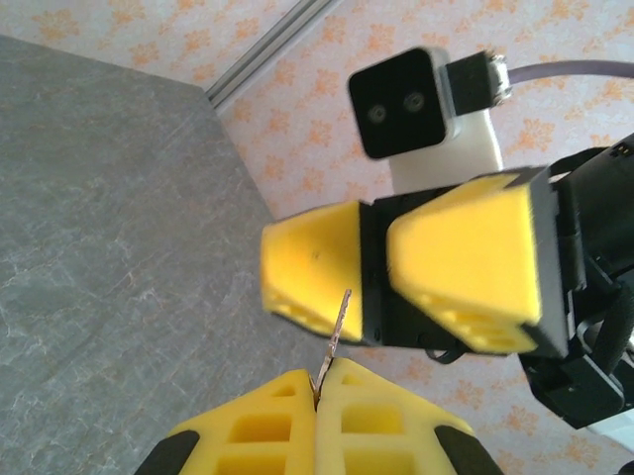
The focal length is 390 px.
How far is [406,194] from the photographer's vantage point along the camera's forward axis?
17.4 centimetres

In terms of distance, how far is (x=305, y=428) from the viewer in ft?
0.213

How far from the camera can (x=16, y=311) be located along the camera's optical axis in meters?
0.350

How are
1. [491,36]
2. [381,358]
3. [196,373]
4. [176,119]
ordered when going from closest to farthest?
[196,373] < [491,36] < [176,119] < [381,358]

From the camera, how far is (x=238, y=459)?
59mm

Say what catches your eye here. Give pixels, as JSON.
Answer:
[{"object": "key", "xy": [337, 332]}]

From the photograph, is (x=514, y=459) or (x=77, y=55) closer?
(x=77, y=55)

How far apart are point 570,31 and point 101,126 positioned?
27.02 inches

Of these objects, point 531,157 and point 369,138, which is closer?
point 369,138

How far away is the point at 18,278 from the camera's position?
364 mm

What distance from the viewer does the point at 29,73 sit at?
483 millimetres

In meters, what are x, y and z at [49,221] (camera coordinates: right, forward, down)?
(-0.282, 0.414, -0.019)

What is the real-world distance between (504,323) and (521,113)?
2.056 ft

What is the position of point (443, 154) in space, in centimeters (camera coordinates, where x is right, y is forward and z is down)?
(5.8, 17.2, -3.7)

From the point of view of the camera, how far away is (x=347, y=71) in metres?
0.720

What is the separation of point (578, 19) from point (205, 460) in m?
0.732

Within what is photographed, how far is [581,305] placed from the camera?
0.211 m

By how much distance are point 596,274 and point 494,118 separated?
506mm
